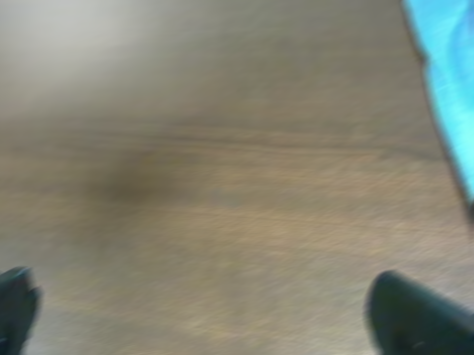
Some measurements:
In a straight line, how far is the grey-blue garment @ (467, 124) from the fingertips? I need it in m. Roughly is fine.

0.37 m.

